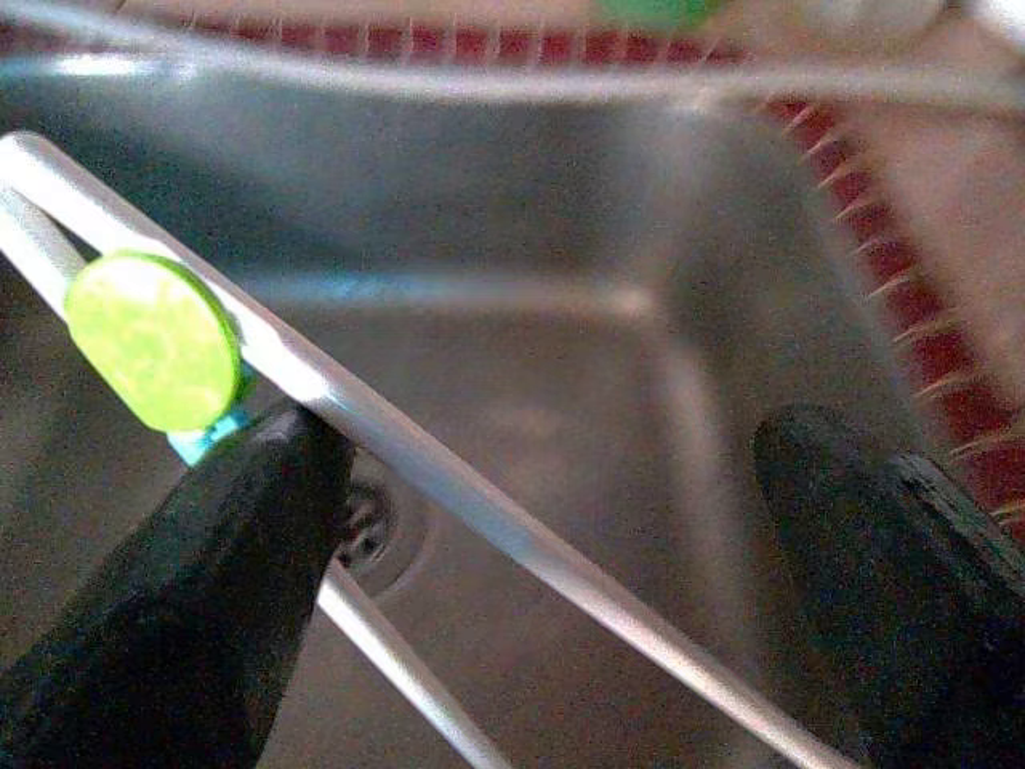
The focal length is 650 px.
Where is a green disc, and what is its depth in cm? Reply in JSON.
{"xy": [156, 340], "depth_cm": 8.1}
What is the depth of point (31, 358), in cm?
33.9
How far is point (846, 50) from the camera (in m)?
0.278
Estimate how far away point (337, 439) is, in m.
0.096
